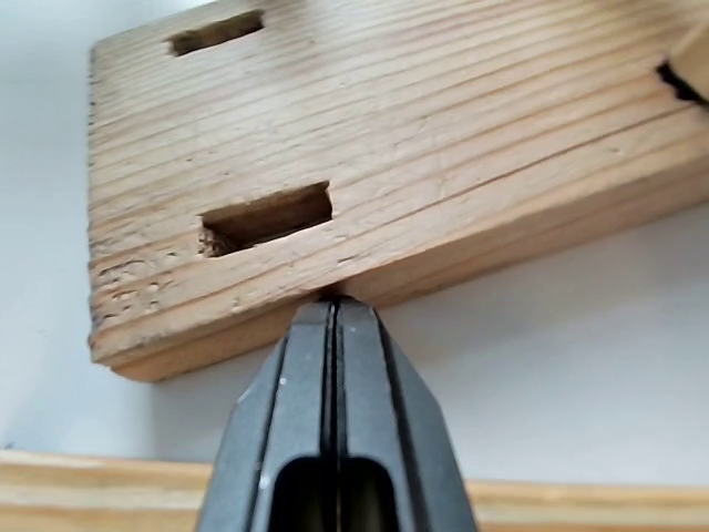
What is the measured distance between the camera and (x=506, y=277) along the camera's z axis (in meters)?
0.118

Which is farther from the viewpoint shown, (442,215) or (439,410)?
(442,215)

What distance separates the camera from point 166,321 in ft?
0.300

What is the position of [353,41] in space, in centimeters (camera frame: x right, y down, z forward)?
(0.3, -9.3, 12.9)

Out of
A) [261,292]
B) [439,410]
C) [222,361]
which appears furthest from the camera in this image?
[222,361]

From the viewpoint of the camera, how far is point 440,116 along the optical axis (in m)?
0.107

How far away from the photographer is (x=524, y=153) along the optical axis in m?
0.099

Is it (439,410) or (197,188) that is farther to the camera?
(197,188)

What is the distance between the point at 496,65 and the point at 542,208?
5.8cm

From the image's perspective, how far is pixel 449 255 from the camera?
97 millimetres

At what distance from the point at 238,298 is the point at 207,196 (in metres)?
0.037

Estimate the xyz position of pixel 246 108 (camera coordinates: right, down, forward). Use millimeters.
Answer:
(-35, -63, 119)

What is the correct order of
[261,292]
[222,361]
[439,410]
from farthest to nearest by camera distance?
1. [222,361]
2. [261,292]
3. [439,410]

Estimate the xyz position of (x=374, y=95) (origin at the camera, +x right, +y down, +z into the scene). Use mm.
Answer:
(10, -65, 115)

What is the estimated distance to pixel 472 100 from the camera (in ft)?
0.356

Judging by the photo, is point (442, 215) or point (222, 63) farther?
point (222, 63)

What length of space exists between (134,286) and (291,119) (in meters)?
0.073

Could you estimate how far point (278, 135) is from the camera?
0.368 ft

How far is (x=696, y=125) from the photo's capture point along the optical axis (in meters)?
0.095

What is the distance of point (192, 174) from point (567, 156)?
115 millimetres

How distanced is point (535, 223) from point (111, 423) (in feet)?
0.467

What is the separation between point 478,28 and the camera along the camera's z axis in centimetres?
12.4

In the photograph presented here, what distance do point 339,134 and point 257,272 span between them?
5.3 cm
